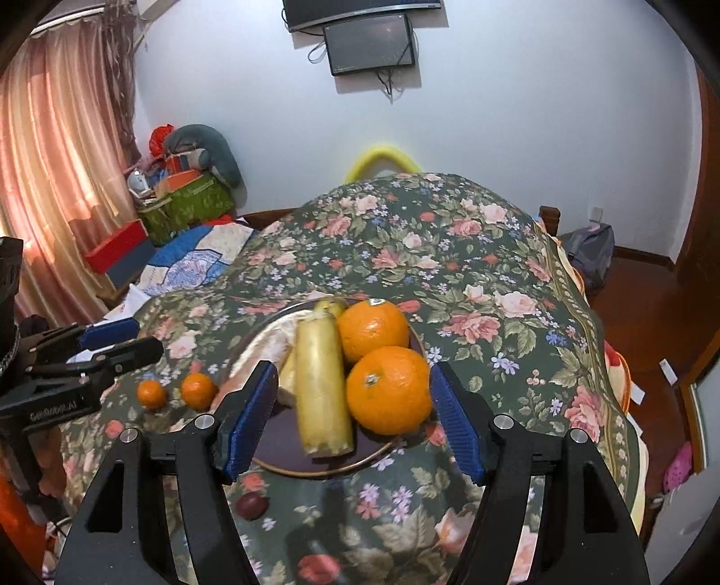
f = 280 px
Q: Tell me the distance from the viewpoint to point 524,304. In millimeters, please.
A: About 291 millimeters
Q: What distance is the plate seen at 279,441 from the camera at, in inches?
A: About 8.0 inches
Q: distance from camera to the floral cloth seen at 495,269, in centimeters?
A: About 37.1 centimeters
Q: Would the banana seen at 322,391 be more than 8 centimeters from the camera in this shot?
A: Yes
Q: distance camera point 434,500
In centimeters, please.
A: About 14.9 centimeters
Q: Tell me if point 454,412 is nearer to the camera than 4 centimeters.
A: No
